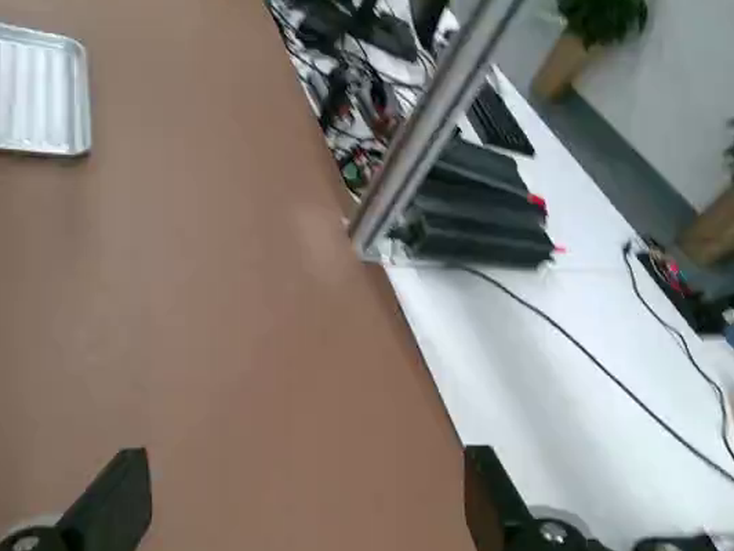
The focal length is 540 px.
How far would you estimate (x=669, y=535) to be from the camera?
64.0cm

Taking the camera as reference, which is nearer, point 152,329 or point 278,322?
point 152,329

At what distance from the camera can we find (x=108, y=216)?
57.4 centimetres

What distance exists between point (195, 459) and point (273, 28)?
2.941 feet

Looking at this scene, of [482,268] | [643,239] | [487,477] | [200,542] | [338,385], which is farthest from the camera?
[643,239]

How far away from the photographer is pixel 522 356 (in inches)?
28.87

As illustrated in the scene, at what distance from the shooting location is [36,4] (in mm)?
770

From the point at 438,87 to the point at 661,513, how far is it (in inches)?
22.08

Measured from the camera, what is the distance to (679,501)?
683 millimetres

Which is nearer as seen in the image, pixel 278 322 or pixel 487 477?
pixel 487 477

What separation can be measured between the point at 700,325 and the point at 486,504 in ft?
3.510

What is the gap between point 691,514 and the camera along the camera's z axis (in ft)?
2.227

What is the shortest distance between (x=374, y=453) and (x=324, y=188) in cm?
39.4

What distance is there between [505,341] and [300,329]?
0.995 feet

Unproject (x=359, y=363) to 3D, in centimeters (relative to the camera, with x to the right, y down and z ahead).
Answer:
(-0.9, 9.7, 59.5)

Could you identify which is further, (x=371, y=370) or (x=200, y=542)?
(x=371, y=370)

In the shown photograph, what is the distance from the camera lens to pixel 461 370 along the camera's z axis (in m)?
0.664

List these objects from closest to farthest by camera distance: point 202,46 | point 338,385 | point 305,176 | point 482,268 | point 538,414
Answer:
point 338,385, point 538,414, point 305,176, point 482,268, point 202,46

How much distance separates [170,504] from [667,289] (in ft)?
3.204

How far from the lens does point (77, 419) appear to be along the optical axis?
1.406 ft

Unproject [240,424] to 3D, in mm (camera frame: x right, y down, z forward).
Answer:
(-116, 136, 487)

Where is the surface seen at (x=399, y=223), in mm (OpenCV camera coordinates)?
(46, -76, 775)

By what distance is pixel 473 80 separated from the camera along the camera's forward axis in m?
0.538
